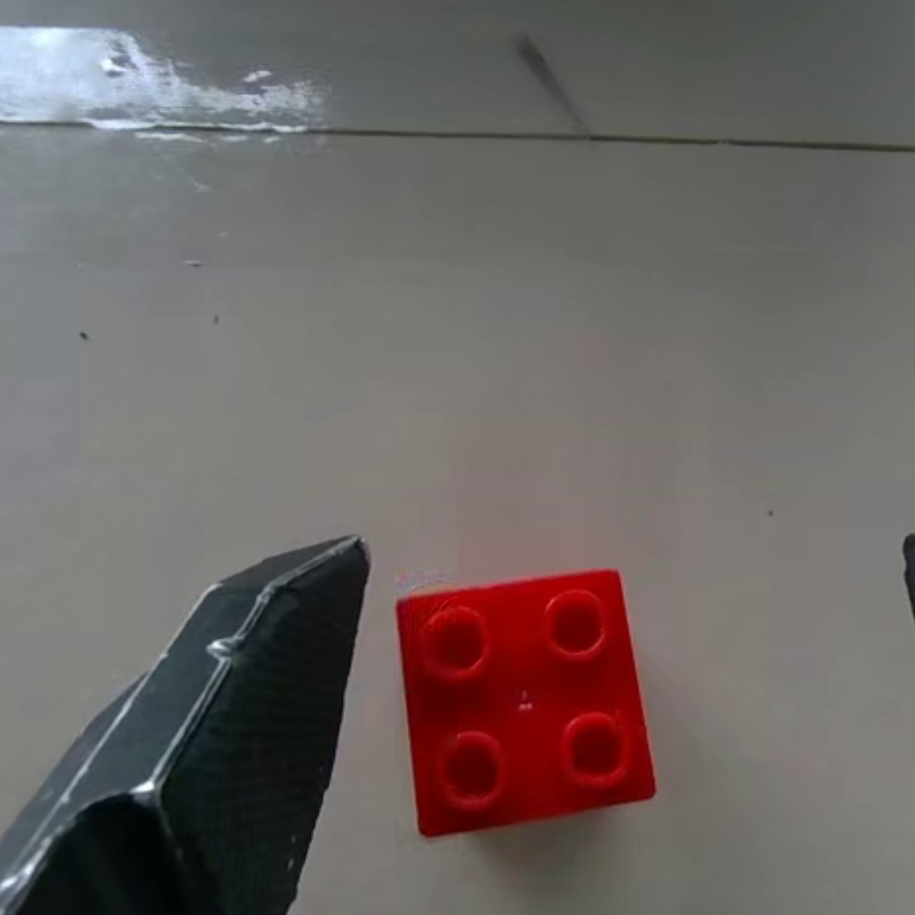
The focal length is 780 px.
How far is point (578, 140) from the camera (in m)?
0.164
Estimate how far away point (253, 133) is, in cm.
15.8
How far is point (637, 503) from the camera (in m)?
0.138
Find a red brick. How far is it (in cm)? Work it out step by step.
Pixel: (523, 699)
Opposite edges: (507, 583), (538, 819)
Span in the image = √((538 − 507)² + (819 − 583)²) = 238 px
Actual span ≈ 2.9 cm
Distance from the camera = focal length × actual span / span in the image = 780 × 2.9 / 238 = 9.5 cm
